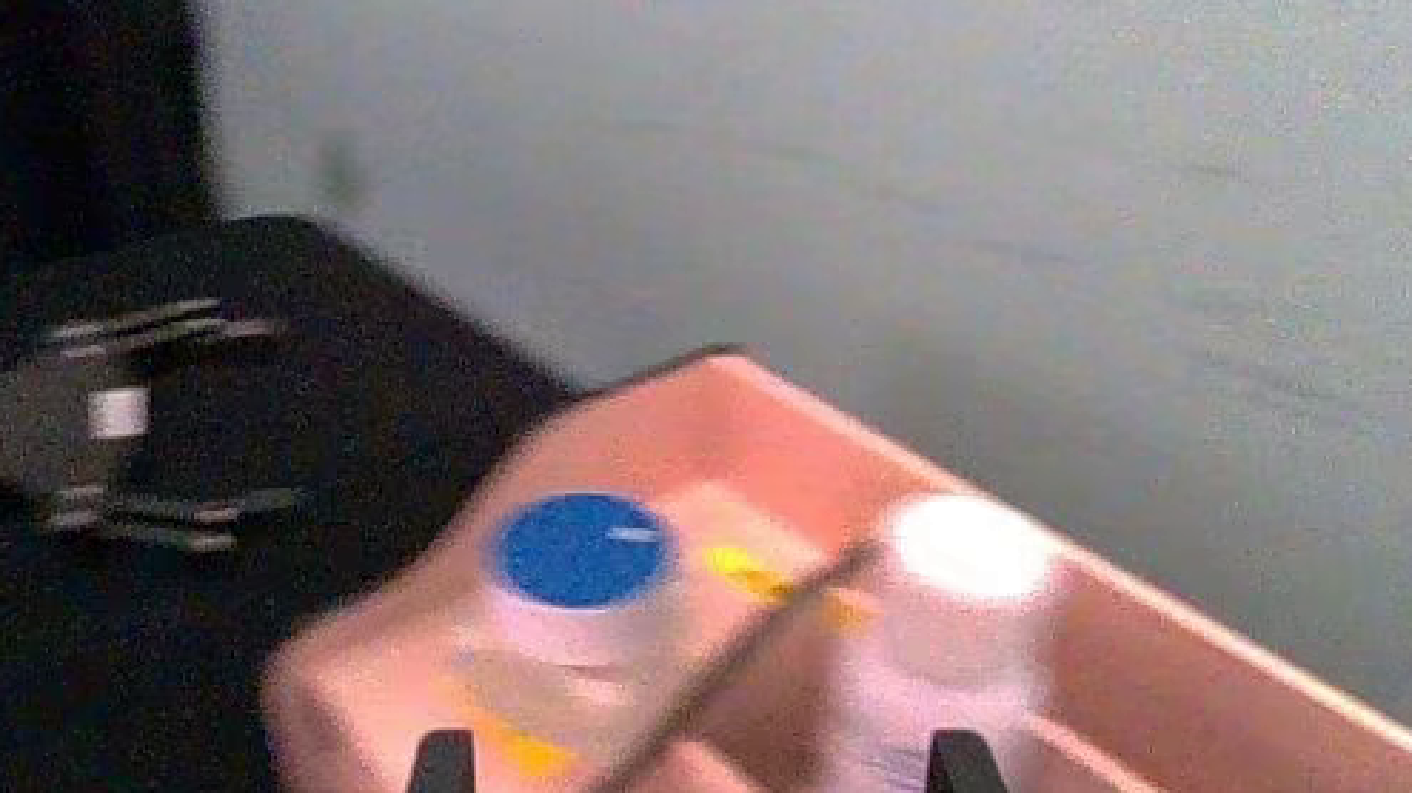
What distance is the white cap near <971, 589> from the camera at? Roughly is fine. 22 centimetres
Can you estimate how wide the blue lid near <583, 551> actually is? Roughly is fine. 5 centimetres
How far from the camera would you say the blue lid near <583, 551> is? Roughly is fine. 31 centimetres
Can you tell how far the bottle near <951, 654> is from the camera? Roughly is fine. 23 centimetres
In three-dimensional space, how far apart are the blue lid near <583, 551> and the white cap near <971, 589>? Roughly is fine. 12 centimetres
